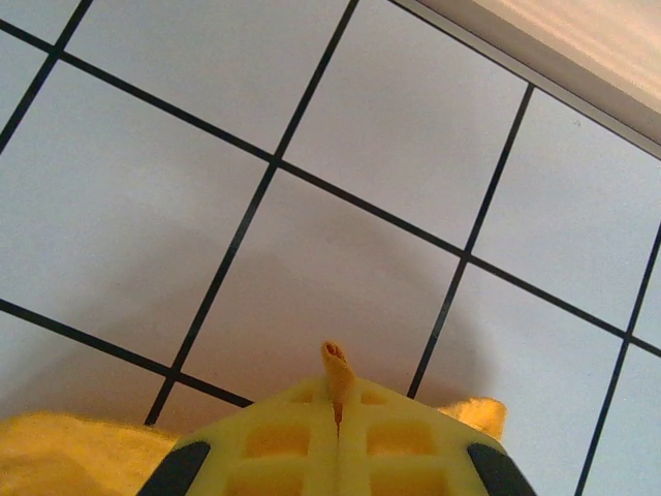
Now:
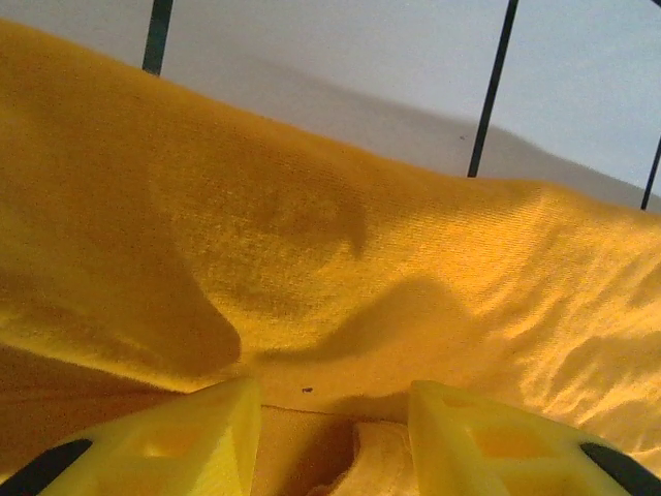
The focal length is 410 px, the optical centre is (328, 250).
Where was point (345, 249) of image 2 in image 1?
out of view
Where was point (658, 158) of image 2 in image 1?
out of view
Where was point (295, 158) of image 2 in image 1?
out of view
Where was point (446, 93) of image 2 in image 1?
out of view
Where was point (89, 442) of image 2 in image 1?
on the gripper
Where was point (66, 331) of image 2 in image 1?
out of view
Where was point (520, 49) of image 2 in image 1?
out of view
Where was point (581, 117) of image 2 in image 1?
out of view
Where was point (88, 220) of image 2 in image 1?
out of view
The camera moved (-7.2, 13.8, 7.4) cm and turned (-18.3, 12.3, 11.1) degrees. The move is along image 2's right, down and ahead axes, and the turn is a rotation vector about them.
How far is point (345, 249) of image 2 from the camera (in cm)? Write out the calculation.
Match in image 1: out of view, so can't triangulate
Estimated depth ≈ 9.5 cm
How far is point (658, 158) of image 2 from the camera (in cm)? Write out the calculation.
Match in image 1: out of view, so can't triangulate
Estimated depth ≈ 17.6 cm
